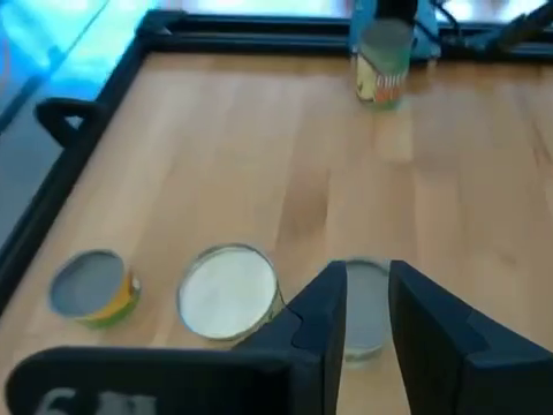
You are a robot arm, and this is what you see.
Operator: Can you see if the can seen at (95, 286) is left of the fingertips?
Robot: yep
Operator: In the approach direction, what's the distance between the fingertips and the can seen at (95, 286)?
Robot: about 18.3 centimeters
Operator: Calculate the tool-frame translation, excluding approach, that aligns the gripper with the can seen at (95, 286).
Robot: left: 21.6 centimeters, then down: 11.6 centimeters
